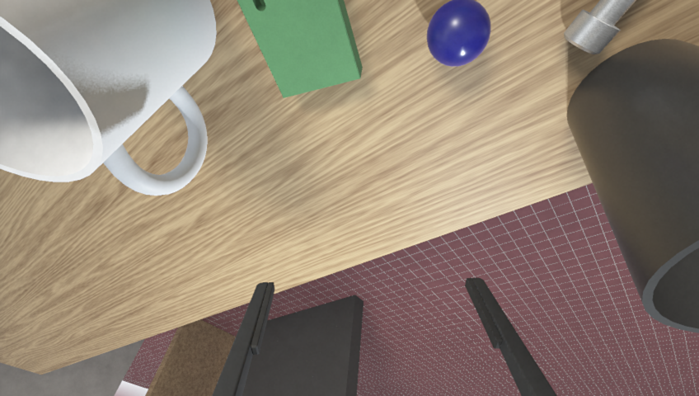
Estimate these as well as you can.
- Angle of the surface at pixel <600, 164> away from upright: 7°
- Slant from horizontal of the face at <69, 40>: 90°
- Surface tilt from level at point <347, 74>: 0°
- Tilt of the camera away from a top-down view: 45°
